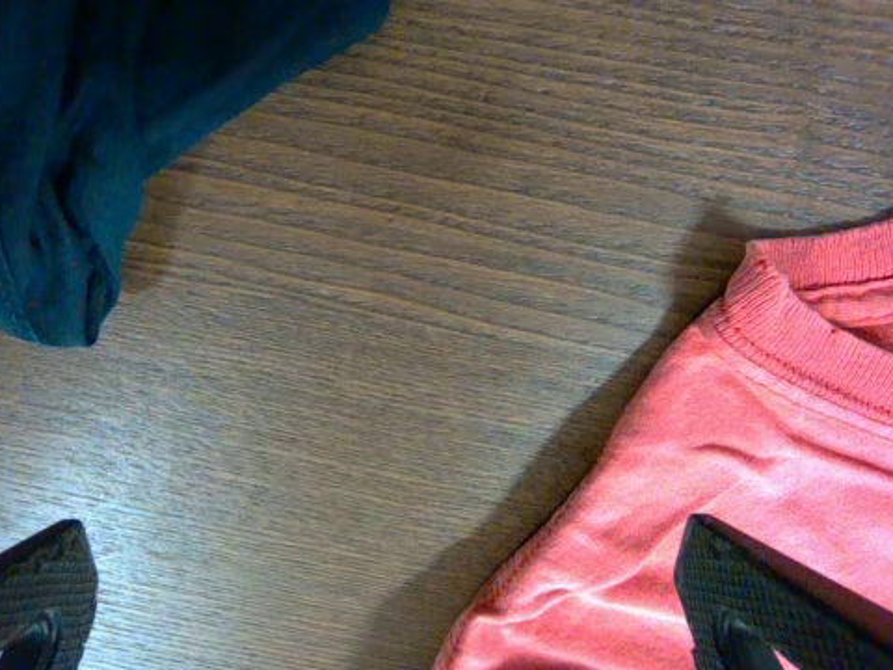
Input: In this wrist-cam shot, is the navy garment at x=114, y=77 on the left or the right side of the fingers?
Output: Left.
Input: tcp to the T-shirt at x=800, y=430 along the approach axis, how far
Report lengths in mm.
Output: 53 mm.
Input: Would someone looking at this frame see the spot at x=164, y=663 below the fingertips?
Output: Yes.
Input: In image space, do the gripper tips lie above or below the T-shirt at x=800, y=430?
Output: Below.
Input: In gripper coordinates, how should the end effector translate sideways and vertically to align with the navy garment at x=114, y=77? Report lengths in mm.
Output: Left 55 mm, up 66 mm.
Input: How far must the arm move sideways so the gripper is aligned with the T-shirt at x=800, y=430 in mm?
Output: Right 102 mm.
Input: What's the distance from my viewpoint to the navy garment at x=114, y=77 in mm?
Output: 120 mm.
